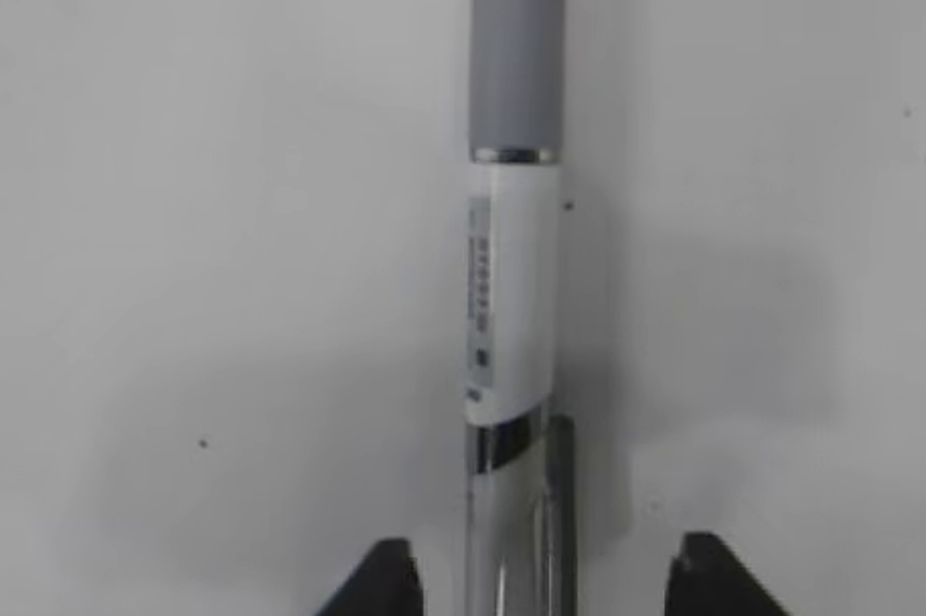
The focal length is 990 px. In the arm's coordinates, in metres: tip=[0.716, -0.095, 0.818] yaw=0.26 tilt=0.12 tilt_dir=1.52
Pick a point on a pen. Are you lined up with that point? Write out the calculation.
Pen: pixel (509, 418)
Where the gripper would land: (533, 520)
Error right in the picture: about -0.003 m
Error up in the picture: about 0.014 m
Picture right, in the arm's axes = (cos(yaw), sin(yaw)) = (cos(0.26), sin(0.26)) = (0.966, 0.257)
Picture up, in the arm's axes = (-sin(yaw), cos(yaw)) = (-0.257, 0.966)
Move = error right * picture right + error up * picture up = -0.003 * (0.966, 0.257) + 0.014 * (-0.257, 0.966) = (-0.006, 0.013) m
Goal = tip + move = (0.716, -0.095) + (-0.006, 0.013) = (0.710, -0.082) m
Distance to move = sqrt((-0.006)^2 + 0.013^2) = 0.014 m
Lined up (within 0.02 m)? 0.014 < 0.02, so yes
